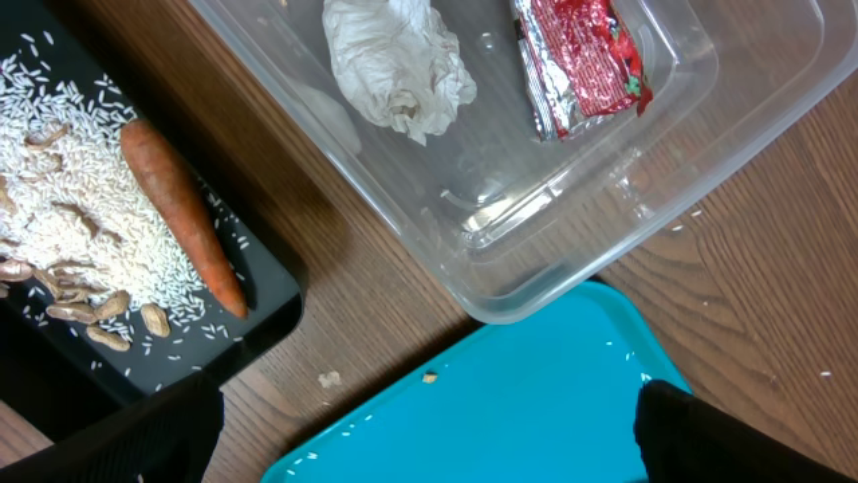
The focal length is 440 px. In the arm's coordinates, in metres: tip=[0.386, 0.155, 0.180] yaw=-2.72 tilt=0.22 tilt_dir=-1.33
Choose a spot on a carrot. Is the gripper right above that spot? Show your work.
Carrot: pixel (153, 160)
Spot straight below the gripper: (417, 230)
Offset right in the image ~ -0.142 m
Offset up in the image ~ 0.043 m
Image right, in the arm's axes = (cos(yaw), sin(yaw)) = (cos(-2.72), sin(-2.72)) = (-0.912, -0.409)
Image up, in the arm's axes = (-sin(yaw), cos(yaw)) = (0.409, -0.912)
Move = offset right * image right + offset up * image up = -0.142 * (-0.912, -0.409) + 0.043 * (0.409, -0.912) = (0.147, 0.019) m
Target = tip + move = (0.386, 0.155) + (0.147, 0.019) = (0.533, 0.174) m
Distance to move = sqrt(0.147**2 + 0.019**2) = 0.148 m
Lined up (within 0.02 m)? 0.148 >= 0.02, so no
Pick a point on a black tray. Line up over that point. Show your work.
Black tray: pixel (55, 388)
Spot straight below the gripper: (417, 230)
Offset right in the image ~ -0.232 m
Offset up in the image ~ -0.102 m
Image right, in the arm's axes = (cos(yaw), sin(yaw)) = (cos(-2.72), sin(-2.72)) = (-0.912, -0.409)
Image up, in the arm's axes = (-sin(yaw), cos(yaw)) = (0.409, -0.912)
Move = offset right * image right + offset up * image up = -0.232 * (-0.912, -0.409) + (-0.102) * (0.409, -0.912) = (0.170, 0.188) m
Target = tip + move = (0.386, 0.155) + (0.170, 0.188) = (0.556, 0.343) m
Distance to move = sqrt(0.170**2 + 0.188**2) = 0.253 m
Already lined up (within 0.02 m)? 0.253 >= 0.02, so no
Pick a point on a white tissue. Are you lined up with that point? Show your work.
White tissue: pixel (404, 78)
Spot straight below the gripper: (417, 230)
Offset right in the image ~ -0.008 m
Offset up in the image ~ 0.083 m
Image right, in the arm's axes = (cos(yaw), sin(yaw)) = (cos(-2.72), sin(-2.72)) = (-0.912, -0.409)
Image up, in the arm's axes = (-sin(yaw), cos(yaw)) = (0.409, -0.912)
Move = offset right * image right + offset up * image up = -0.008 * (-0.912, -0.409) + 0.083 * (0.409, -0.912) = (0.041, -0.072) m
Target = tip + move = (0.386, 0.155) + (0.041, -0.072) = (0.427, 0.083) m
Distance to move = sqrt(0.041**2 + (-0.072)**2) = 0.083 m
Lined up (within 0.02 m)? 0.083 >= 0.02, so no
